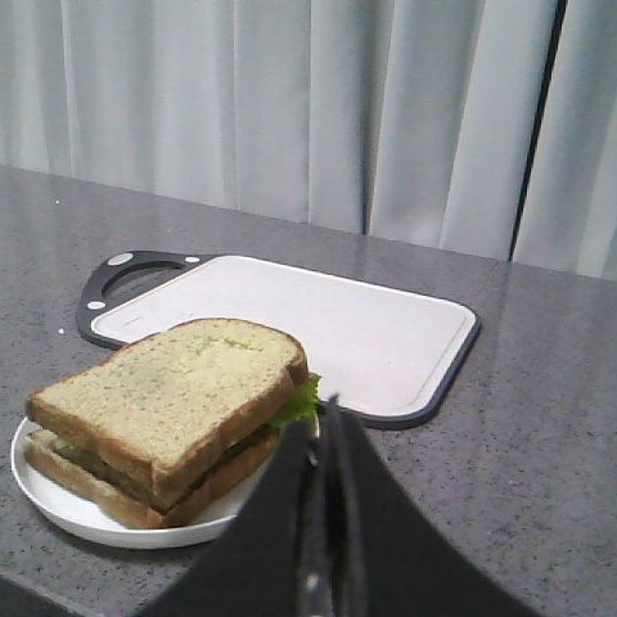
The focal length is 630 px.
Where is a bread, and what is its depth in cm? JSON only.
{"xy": [158, 410], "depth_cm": 34.1}
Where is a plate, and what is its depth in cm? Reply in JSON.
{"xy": [73, 513], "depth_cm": 34.8}
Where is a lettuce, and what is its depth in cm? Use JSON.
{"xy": [302, 405], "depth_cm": 39.5}
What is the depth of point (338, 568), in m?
0.09
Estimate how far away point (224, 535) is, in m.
0.08
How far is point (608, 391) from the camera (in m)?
0.51
